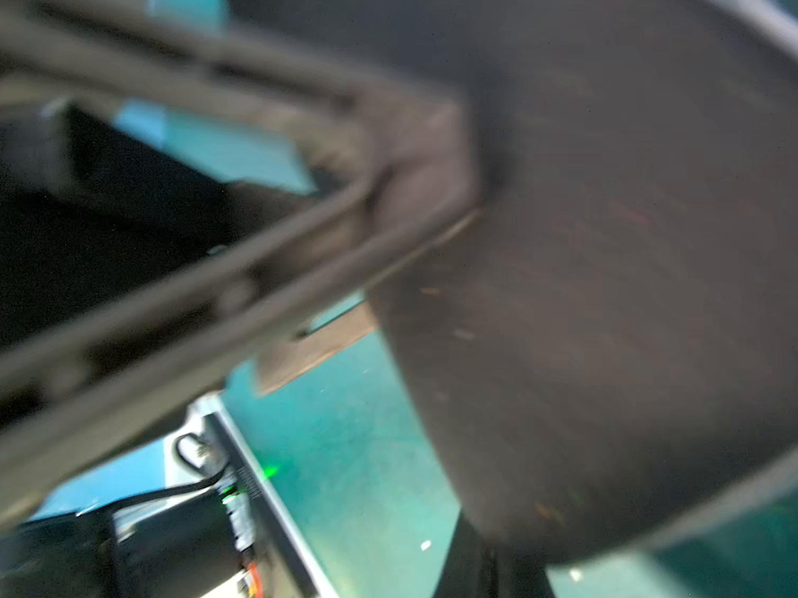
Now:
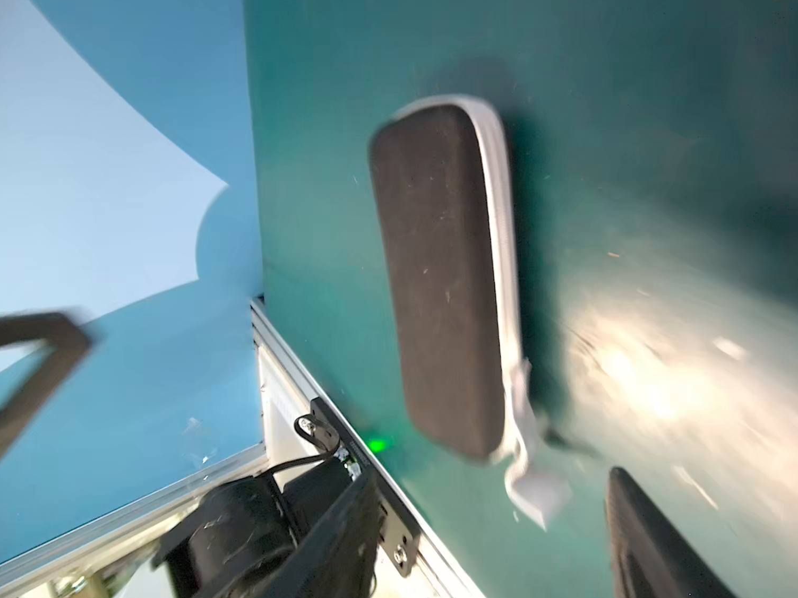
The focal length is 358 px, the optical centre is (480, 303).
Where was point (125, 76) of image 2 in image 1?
out of view
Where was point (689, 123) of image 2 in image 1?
out of view
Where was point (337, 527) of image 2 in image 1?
on the gripper
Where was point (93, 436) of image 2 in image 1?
out of view
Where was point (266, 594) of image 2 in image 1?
on the gripper
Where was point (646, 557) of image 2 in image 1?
on the gripper
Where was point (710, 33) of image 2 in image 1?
out of view
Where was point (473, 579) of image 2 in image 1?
out of view
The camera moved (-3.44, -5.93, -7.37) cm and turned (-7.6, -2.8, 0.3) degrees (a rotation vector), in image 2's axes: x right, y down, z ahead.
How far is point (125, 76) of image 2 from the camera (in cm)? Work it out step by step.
Match in image 1: out of view, so can't triangulate
Estimated depth ≈ 34.7 cm
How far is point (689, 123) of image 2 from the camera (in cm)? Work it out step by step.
Match in image 1: out of view, so can't triangulate
Estimated depth ≈ 13.1 cm
